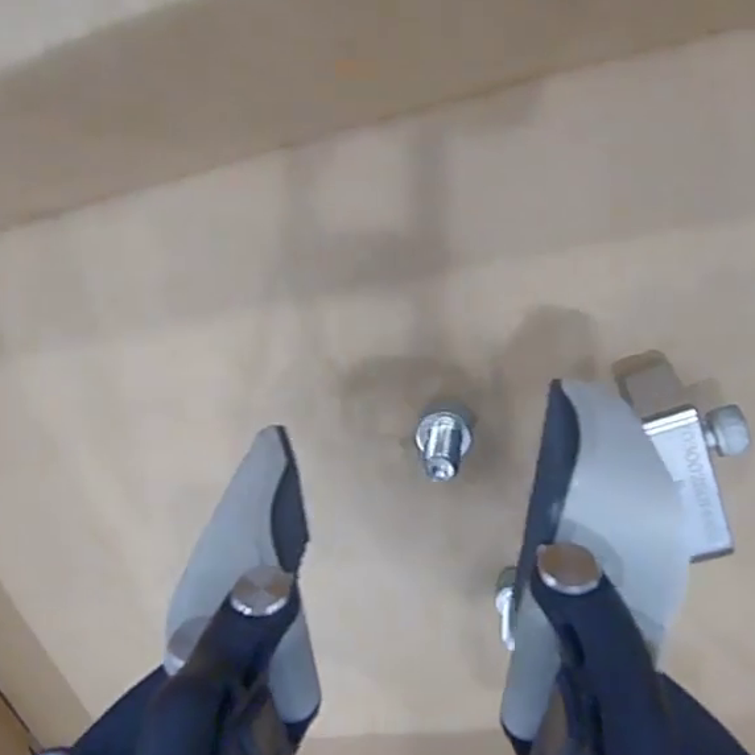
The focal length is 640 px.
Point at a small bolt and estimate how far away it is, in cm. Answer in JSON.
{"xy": [445, 433], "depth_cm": 13.9}
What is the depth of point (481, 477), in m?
0.149
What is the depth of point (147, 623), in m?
0.186
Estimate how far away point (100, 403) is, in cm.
15.3
